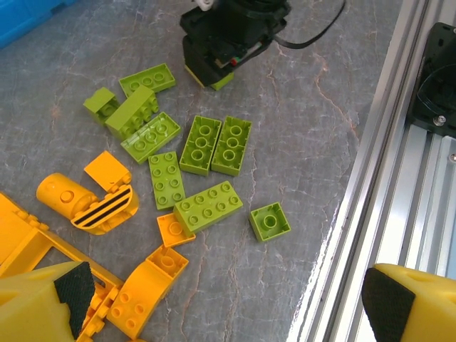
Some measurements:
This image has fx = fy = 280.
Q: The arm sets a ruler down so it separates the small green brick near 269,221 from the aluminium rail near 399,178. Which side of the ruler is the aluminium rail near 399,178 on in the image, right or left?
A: Right.
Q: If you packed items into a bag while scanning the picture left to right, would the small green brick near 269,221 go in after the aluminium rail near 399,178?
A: No.
